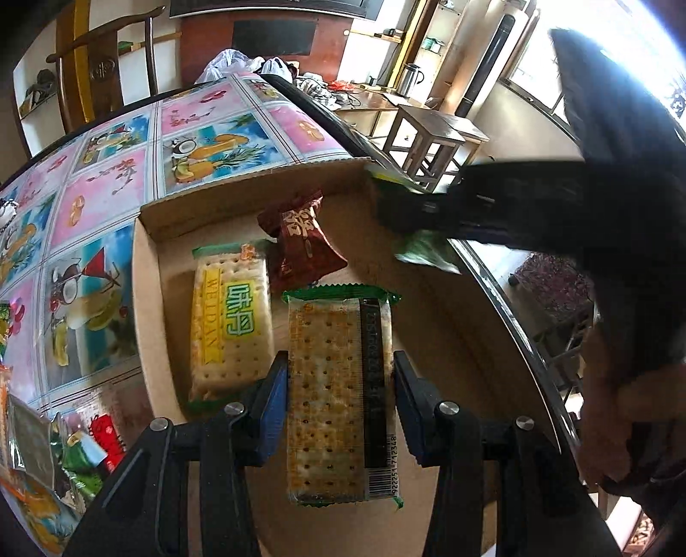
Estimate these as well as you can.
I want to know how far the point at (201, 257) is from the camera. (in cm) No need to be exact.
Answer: Looks like 15 cm.
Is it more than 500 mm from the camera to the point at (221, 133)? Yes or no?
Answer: no
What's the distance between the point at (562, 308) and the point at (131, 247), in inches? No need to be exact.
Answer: I'd say 66 in.
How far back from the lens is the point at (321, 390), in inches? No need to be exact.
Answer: About 4 in.
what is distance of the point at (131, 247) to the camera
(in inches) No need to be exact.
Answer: Around 7 in.
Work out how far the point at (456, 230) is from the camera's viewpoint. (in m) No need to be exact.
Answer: Somewhere near 0.11 m.
